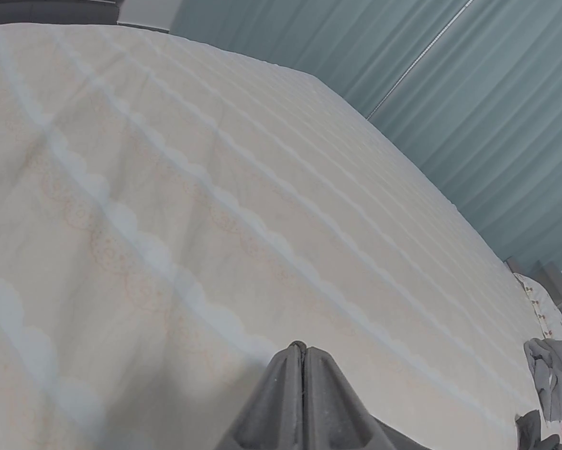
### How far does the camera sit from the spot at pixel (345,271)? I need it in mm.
218

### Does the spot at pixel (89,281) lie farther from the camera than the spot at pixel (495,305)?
no

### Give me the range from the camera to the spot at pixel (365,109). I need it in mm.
1302

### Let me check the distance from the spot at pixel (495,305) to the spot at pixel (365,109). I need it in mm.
1215

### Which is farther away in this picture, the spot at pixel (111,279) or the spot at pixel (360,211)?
spot at pixel (360,211)

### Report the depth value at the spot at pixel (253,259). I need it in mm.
171

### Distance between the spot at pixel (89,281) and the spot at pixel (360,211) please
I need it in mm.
296

